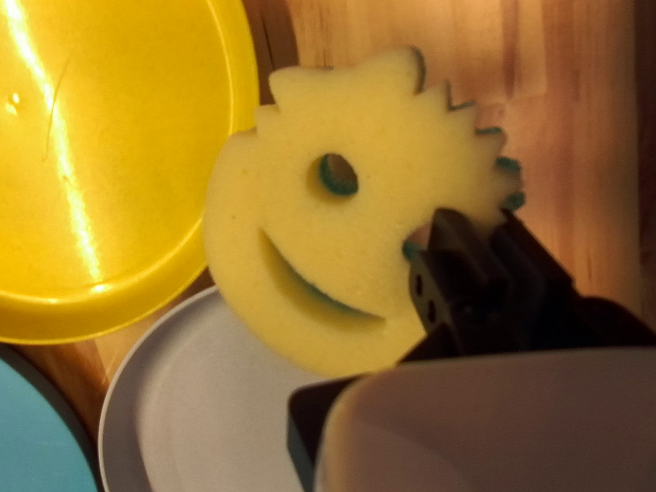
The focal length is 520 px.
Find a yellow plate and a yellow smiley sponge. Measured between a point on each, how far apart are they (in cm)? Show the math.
Yellow plate: pixel (19, 120), depth ≈ 25.7 cm
Yellow smiley sponge: pixel (363, 154), depth ≈ 14.7 cm
Gap in the image plane ≈ 15.4 cm
Depth gap = 25.7 − 14.7 = 11.0 cm
Straight-line distance = √(gap in the image plane² + depth gap²) = √(15.4² + 11.0²) = 18.9 cm
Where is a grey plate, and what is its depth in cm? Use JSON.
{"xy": [197, 468], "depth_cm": 31.0}
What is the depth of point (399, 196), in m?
0.147
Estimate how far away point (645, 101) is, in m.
0.221
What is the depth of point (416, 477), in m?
0.064
